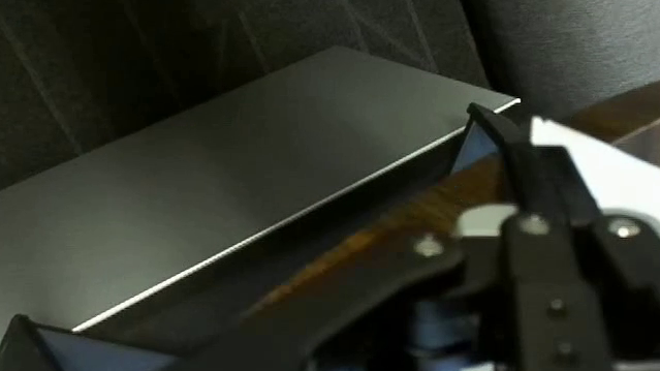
Depth check: is pixel (52, 216) in front of pixel (402, 154) from the camera's point of view? Yes or no?
No
So is pixel (330, 197) further from the camera than 60 inches, would you say? Yes or no?
No
how far away is pixel (330, 197) from pixel (86, 265)
(Unit: inches) A rough figure will do.
They're about 9 inches apart.
farther from camera: pixel (86, 265) than pixel (8, 366)? Yes or no?
Yes
What is the depth value of pixel (299, 152)? (Unit: inches) A rough figure will do.
It's 32 inches away.
